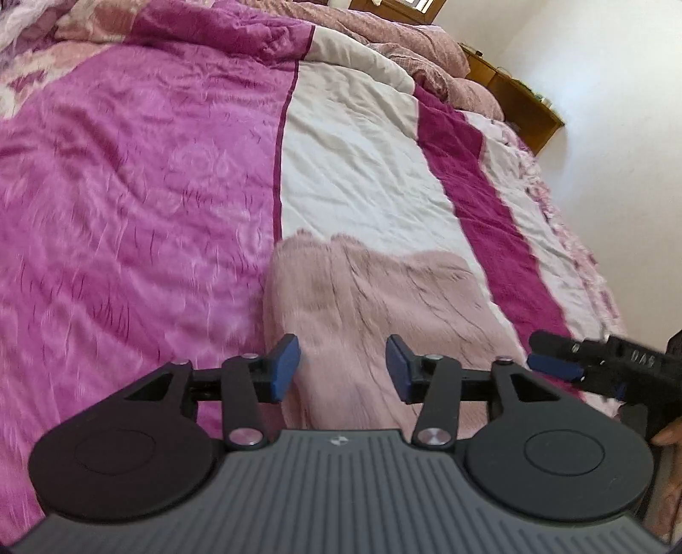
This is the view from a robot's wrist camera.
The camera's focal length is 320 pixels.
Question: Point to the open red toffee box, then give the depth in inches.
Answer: can't see any open red toffee box

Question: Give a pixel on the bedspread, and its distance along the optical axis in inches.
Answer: x=128, y=213, 9.0 in

